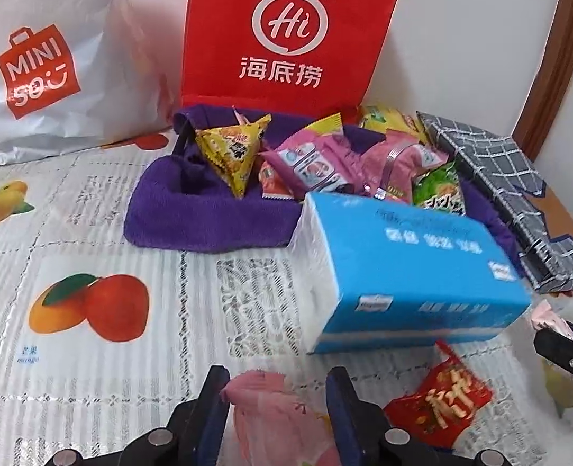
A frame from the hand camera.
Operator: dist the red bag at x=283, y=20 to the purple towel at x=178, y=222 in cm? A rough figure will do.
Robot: roughly 27 centimetres
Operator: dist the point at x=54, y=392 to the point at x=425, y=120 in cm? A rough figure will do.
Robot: roughly 53 centimetres
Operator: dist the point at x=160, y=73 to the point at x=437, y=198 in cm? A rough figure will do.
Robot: roughly 35 centimetres
